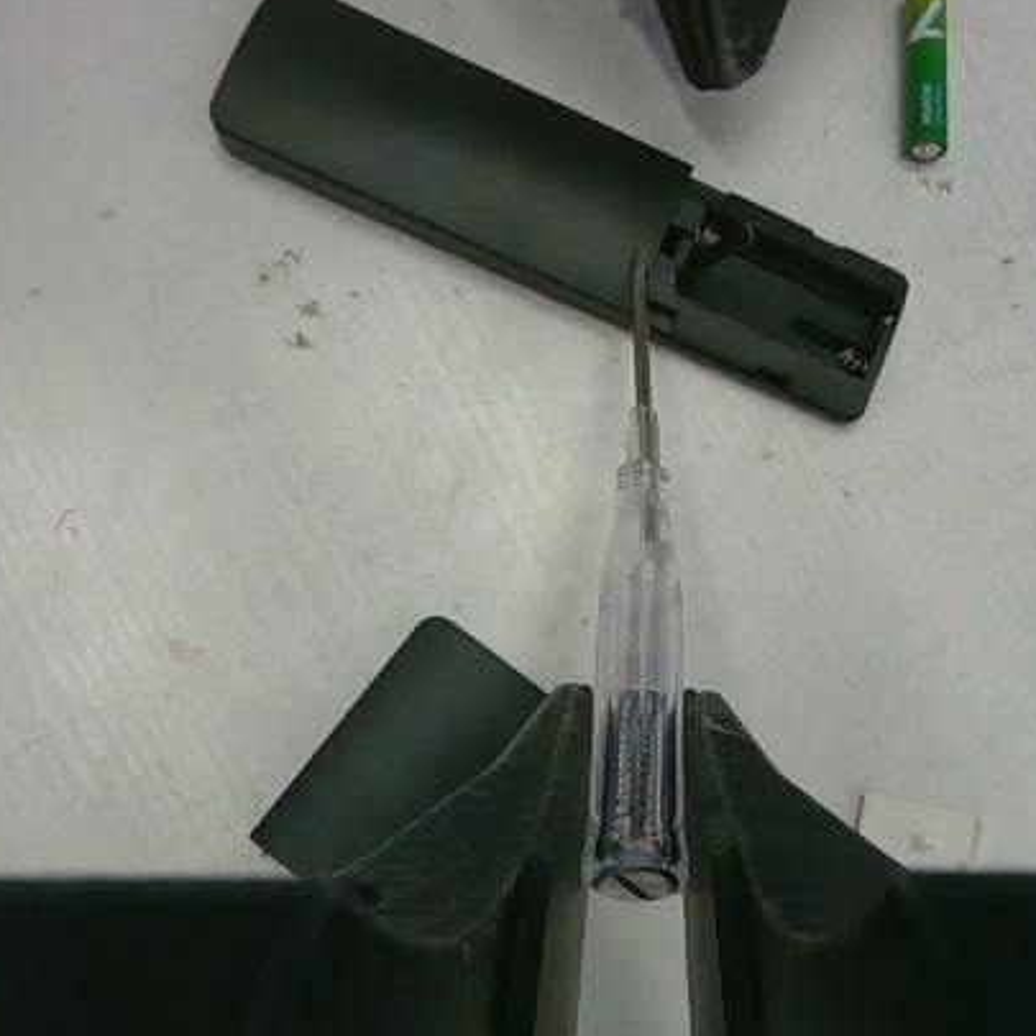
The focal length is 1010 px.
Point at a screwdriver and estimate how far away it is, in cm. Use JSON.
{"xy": [635, 845], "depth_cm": 11.6}
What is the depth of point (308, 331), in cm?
20.9
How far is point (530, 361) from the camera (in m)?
0.217
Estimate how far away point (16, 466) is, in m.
0.195
